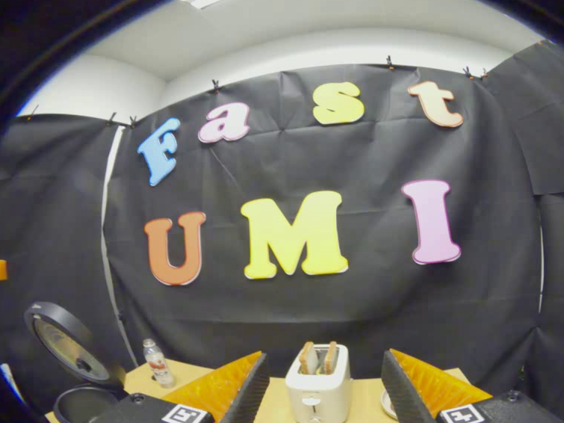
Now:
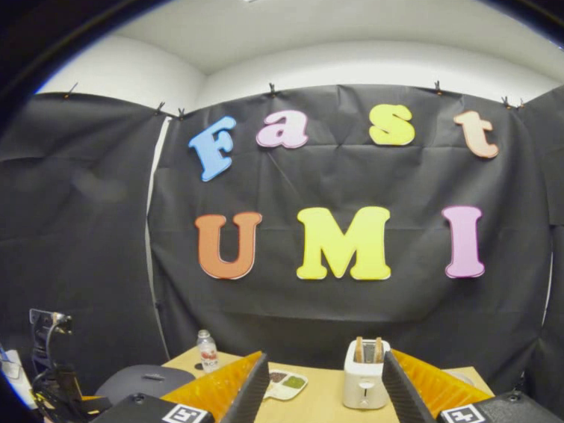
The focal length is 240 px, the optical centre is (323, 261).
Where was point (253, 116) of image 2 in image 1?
[197, 114]
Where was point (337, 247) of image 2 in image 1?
[285, 240]
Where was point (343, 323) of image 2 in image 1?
[301, 325]
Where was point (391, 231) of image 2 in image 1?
[345, 216]
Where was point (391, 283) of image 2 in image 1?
[350, 276]
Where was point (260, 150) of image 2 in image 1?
[202, 147]
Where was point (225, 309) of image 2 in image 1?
[179, 317]
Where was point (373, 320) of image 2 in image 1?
[334, 321]
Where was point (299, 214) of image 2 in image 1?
[243, 208]
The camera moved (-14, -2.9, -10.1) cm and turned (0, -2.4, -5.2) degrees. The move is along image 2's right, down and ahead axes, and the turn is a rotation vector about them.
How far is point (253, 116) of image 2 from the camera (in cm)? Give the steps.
Same point in image 1: (197, 114)
Lens distortion: too large to triangulate
Estimated depth ≈ 90.8 cm
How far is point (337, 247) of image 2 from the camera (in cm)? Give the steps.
Same point in image 1: (285, 240)
Lens distortion: small
Without the rotation = (285, 240) rotated by (0, 2.4, 5.2) degrees = (297, 237)
Shift in x = 297 - 337 = -40 px
Pixels from centre = 297 - 323 = -26 px
Depth = (focal length · move right - pixels from centre · move ahead) / shift = (240 · (-14) - (-26) · (-10.1)) / (-40) = (-3360 - 262.6) / (-40) = -3622.6 / (-40) = 90.6 cm
